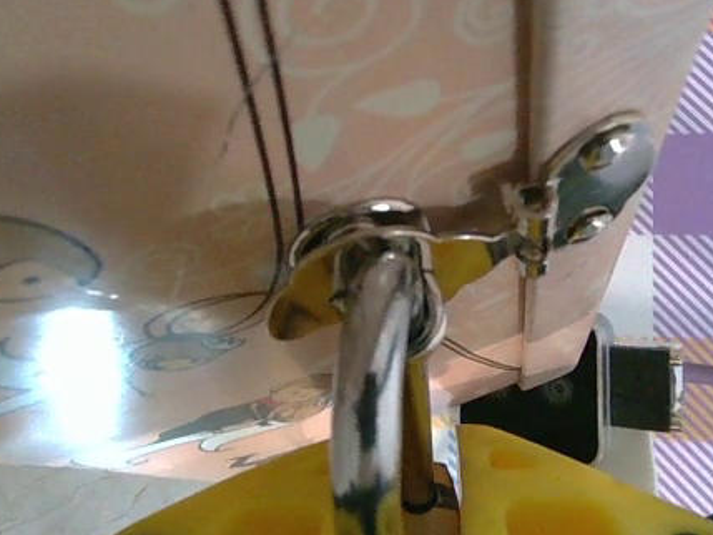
The photo places point column 560, row 494 at a depth of seven centimetres.
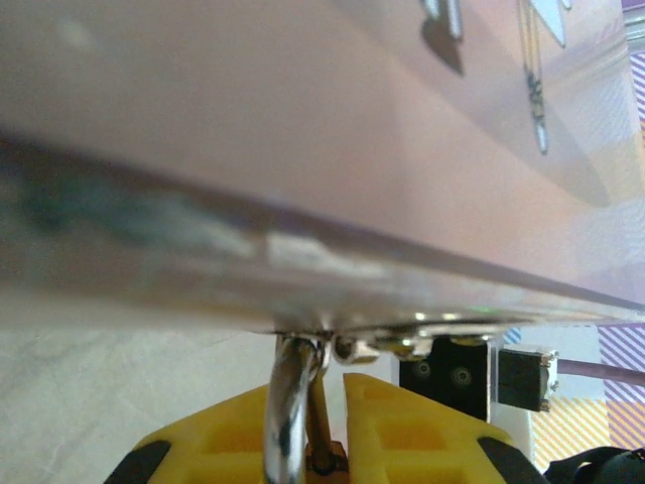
The photo places point column 72, row 383 at a depth of twelve centimetres.
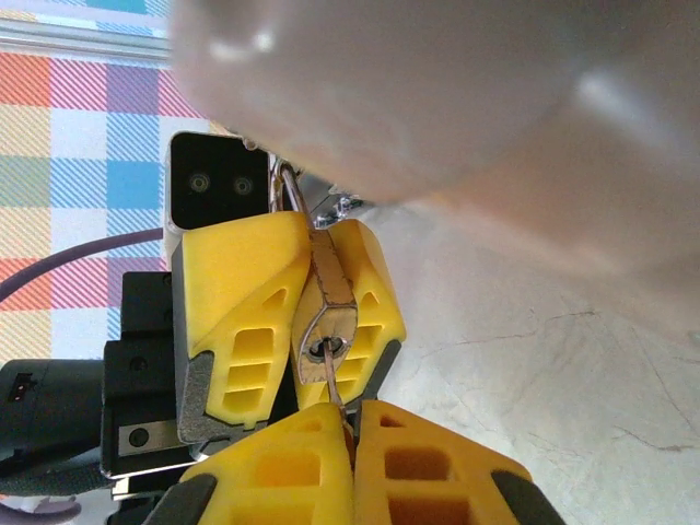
The photo places point column 141, row 188 at a depth of seventy-seven centimetres.
